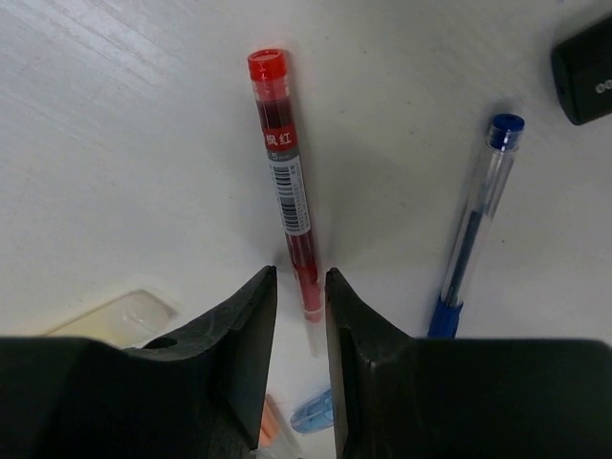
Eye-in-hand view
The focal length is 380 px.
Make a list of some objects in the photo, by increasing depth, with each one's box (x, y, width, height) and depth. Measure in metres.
- black box: [552, 16, 60, 109], 0.092 m
- blue plastic object: [489, 114, 36, 37], 0.105 m
- blue pen: [428, 114, 97, 224], 0.108 m
- blue plastic object: [427, 297, 36, 42], 0.167 m
- blue plastic object: [291, 389, 43, 45], 0.232 m

